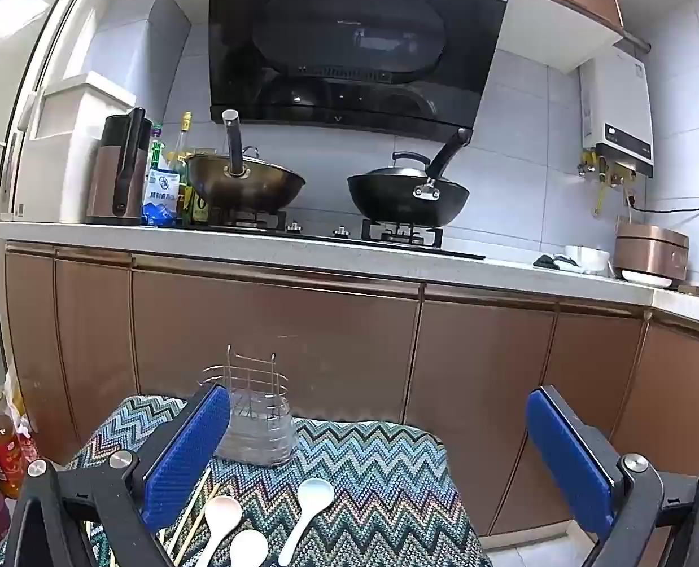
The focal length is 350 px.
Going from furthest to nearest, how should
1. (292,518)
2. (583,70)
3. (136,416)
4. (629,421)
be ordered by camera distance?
(583,70) → (629,421) → (136,416) → (292,518)

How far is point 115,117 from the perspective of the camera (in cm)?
60.4

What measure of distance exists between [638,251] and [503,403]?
83.9 cm

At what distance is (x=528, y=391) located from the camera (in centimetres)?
64.4

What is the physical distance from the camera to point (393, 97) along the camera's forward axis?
3.227ft

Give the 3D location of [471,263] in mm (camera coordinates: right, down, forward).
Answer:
(216, -35, 589)

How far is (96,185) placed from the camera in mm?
625

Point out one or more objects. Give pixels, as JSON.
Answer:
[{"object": "wire rack", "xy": [252, 409]}]

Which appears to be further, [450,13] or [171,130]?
[171,130]

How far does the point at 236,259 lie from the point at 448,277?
0.373 m

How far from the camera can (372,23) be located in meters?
0.737

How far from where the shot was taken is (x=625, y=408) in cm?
64.7

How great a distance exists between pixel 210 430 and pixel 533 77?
1520 mm

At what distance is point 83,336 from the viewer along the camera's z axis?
0.623 m

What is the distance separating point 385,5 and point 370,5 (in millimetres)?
40

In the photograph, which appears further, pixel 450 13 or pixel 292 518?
pixel 450 13

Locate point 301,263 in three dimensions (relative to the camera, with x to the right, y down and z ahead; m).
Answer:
(-0.083, -0.034, 0.592)

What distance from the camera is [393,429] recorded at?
60.7 cm
